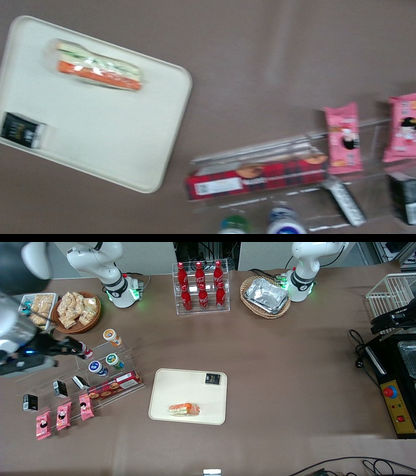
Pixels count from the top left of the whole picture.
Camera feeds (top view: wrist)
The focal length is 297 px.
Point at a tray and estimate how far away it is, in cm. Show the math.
Pixel: (106, 132)
Edges: (65, 165), (106, 42)
Span in pixels = √((106 − 65)² + (165 − 42)²) = 130 px
Physical span ≈ 27.1 cm
Depth = focal length × physical span / span in pixels = 297 × 27.1 / 130 = 61.9 cm
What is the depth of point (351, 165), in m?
0.53
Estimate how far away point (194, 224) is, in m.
0.62
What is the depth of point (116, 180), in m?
0.62
